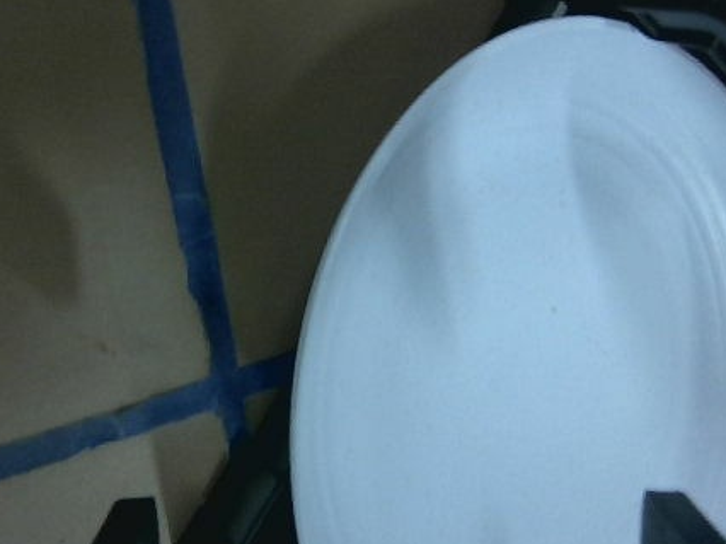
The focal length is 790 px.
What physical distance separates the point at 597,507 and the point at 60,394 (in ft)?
0.570

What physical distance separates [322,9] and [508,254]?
0.290ft

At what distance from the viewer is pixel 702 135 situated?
0.783 ft

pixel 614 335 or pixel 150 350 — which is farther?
pixel 614 335

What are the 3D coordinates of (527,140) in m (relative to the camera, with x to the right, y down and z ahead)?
(0.046, -0.037, 0.224)

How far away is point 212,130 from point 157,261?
0.038 meters

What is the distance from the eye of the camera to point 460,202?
0.221 meters

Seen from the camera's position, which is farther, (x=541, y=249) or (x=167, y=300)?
(x=541, y=249)

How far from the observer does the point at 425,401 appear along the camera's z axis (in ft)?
0.751

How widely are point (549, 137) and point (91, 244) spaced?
5.12 inches

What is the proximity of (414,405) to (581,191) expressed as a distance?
0.082 m

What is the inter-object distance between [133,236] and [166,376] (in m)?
0.041

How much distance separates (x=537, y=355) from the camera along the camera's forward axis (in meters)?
0.248

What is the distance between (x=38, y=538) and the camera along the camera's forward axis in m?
0.214

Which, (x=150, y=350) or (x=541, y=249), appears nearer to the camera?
(x=150, y=350)

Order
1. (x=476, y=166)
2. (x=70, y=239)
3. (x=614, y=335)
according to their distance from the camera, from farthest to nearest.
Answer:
(x=614, y=335) > (x=476, y=166) > (x=70, y=239)

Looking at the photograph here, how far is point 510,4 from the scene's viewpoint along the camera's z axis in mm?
232

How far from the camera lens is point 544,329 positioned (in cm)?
24.8

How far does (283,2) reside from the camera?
206 mm

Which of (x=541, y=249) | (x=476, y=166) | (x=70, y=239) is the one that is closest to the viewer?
(x=70, y=239)

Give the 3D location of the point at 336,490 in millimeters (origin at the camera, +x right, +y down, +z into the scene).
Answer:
(-7, 58, 213)

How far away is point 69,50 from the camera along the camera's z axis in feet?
0.613

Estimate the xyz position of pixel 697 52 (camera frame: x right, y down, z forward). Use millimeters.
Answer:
(92, -60, 217)
